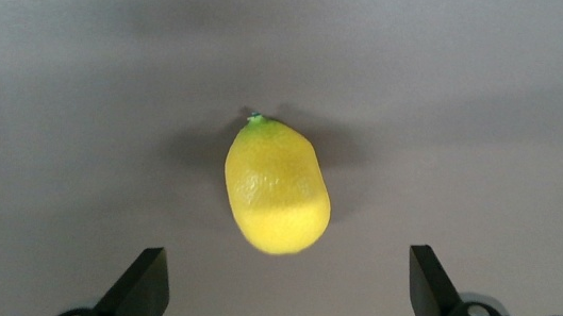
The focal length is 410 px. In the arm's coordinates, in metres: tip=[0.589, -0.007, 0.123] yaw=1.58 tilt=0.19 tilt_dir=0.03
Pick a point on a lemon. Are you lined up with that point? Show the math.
Lemon: pixel (279, 201)
Where the gripper would land: (295, 165)
Gap right in the image ≈ -0.010 m
Gap up in the image ≈ -0.018 m
Image right, in the arm's axes = (cos(yaw), sin(yaw)) = (cos(1.58), sin(1.58)) = (-0.009, 1.000)
Image up, in the arm's axes = (-sin(yaw), cos(yaw)) = (-1.000, -0.009)
Move = gap right × image right + gap up × image up = -0.010 × (-0.009, 1.000) + (-0.018) × (-1.000, -0.009) = (0.018, -0.010) m
Goal = tip + move = (0.589, -0.007) + (0.018, -0.010) = (0.607, -0.017) m
Distance to move = √(0.018² + (-0.010)²) = 0.021 m
Lined up (within 0.02 m)? 0.021 ≥ 0.02, so no
